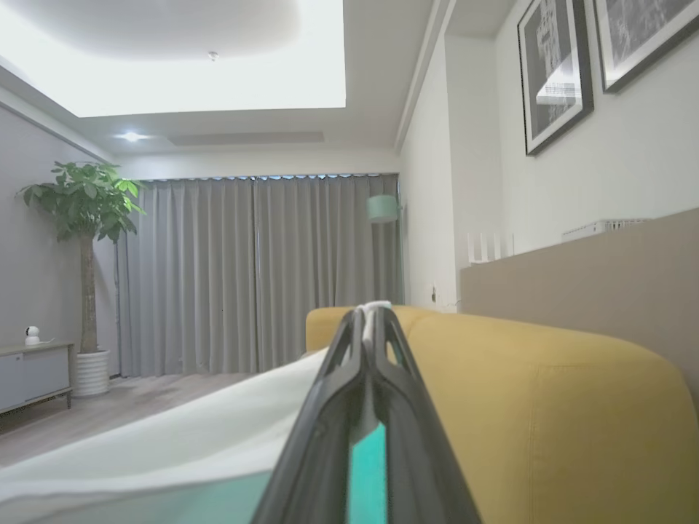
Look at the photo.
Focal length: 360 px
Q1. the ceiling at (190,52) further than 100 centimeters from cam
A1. Yes.

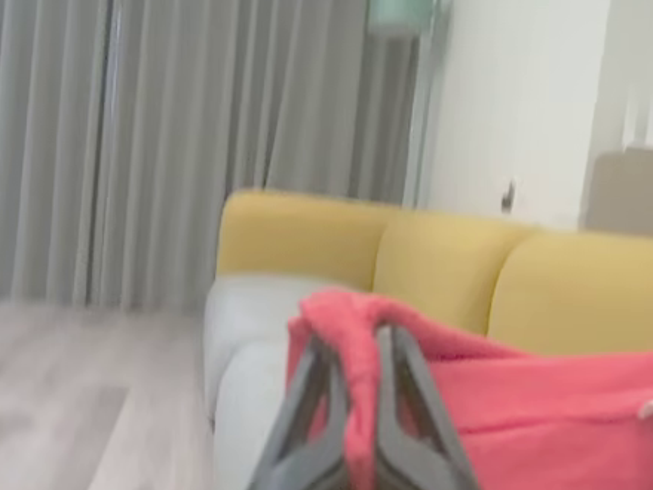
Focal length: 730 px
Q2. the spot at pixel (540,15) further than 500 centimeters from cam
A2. No.

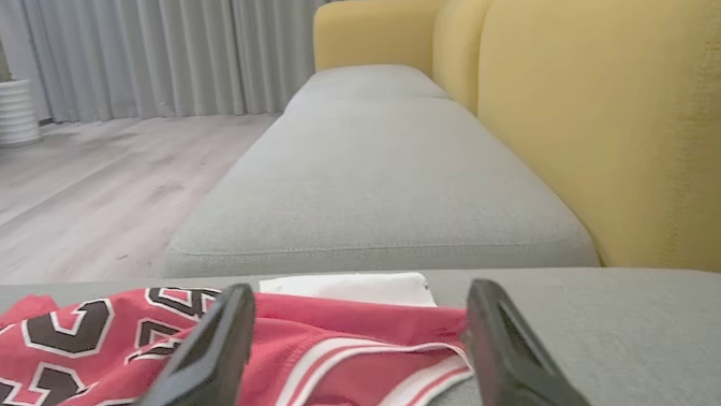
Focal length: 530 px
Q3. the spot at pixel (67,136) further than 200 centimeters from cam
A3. Yes.

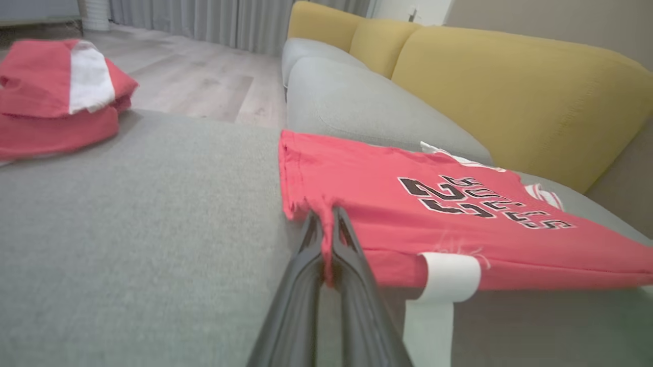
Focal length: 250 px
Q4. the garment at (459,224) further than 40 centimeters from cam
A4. No.

